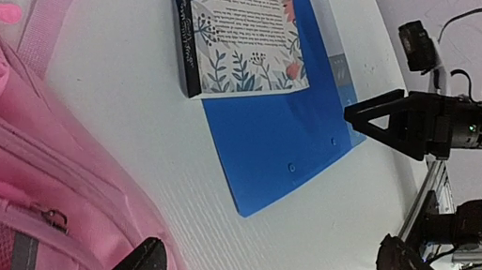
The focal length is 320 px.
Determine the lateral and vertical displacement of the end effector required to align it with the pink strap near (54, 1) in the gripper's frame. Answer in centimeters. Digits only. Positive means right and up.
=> [-16.5, 6.5]
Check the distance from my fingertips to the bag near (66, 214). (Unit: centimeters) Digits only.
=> 15.9
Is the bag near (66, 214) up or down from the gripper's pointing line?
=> down
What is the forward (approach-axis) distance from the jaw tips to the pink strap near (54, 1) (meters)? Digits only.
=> 0.137
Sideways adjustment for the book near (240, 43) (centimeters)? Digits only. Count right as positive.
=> -3.5
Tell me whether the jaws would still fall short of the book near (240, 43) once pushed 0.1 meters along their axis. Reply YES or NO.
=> YES
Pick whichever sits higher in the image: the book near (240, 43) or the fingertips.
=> the book near (240, 43)
